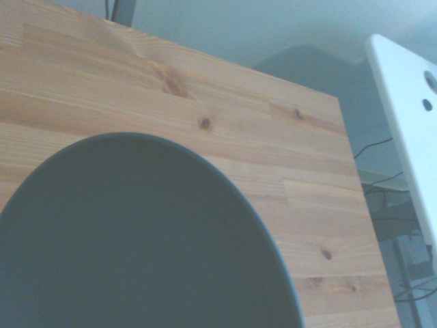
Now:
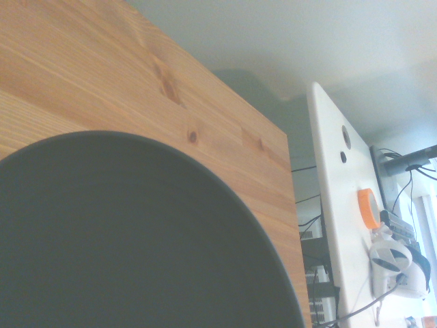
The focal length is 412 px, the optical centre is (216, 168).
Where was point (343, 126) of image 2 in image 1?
[426, 71]
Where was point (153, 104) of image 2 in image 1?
[155, 103]
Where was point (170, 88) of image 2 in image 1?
[174, 85]
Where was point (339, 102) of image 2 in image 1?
[423, 46]
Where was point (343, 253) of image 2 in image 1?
[432, 208]
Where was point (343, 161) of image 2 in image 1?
[428, 109]
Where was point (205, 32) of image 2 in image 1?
[248, 21]
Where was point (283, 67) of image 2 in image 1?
[342, 29]
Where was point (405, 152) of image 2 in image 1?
out of view
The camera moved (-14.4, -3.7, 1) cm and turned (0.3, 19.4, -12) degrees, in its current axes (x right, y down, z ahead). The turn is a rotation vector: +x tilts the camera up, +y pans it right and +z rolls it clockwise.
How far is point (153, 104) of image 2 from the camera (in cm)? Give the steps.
Match in image 1: (155, 103)
Lens distortion: small
Corrected for the turn = (155, 103) rotated by (-0.3, -19.4, 12) degrees = (17, 70)
Shift in x = 17 − 153 = -136 px
Pixels from centre = 17 − 216 = -199 px
Depth = (focal length × move right − pixels from centre × move ahead) / shift = (412 × (-14.4) − (-199) × 1) / (-136) = (-5932.8 − (-199)) / (-136) = -5733.8 / (-136) = 42.2 cm
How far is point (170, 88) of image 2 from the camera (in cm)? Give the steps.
Match in image 1: (174, 85)
Lens distortion: small
Corrected for the turn = (174, 85) rotated by (-0.3, -19.4, 12) degrees = (44, 57)
Shift in x = 44 − 170 = -126 px
Pixels from centre = 44 − 216 = -172 px
Depth = (focal length × move right − pixels from centre × move ahead) / shift = (412 × (-14.4) − (-172) × 1) / (-126) = (-5932.8 − (-172)) / (-126) = -5760.8 / (-126) = 45.7 cm
